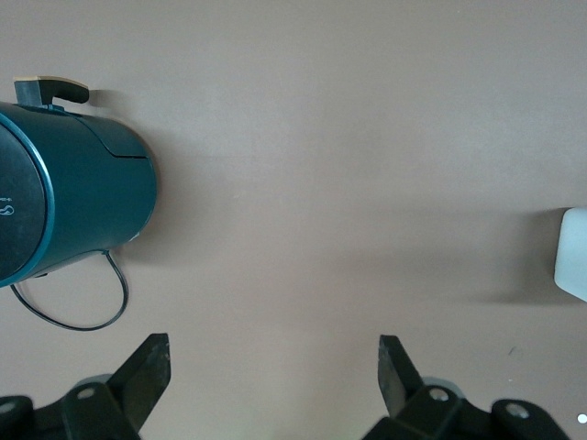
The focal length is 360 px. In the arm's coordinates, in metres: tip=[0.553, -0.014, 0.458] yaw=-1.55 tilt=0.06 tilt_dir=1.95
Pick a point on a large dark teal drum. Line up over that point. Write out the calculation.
Large dark teal drum: at (78, 183)
Where the gripper would land: (305, 230)
Error right in the picture ≈ -0.261 m
Error up in the picture ≈ 0.086 m
Picture right, in the arm's axes = (cos(yaw), sin(yaw)) = (cos(-1.55), sin(-1.55)) = (0.021, -1.000)
Picture up, in the arm's axes = (-sin(yaw), cos(yaw)) = (1.000, 0.021)
Move = error right · picture right + error up · picture up = -0.261 · (0.021, -1.000) + 0.086 · (1.000, 0.021) = (0.081, 0.263) m
New position = tip + move = (0.553, -0.014) + (0.081, 0.263) = (0.634, 0.249) m
Length of the move = √(0.081² + 0.263²) = 0.275 m
Lined up before the move (within 0.02 m)? 0.275 ≥ 0.02, so no
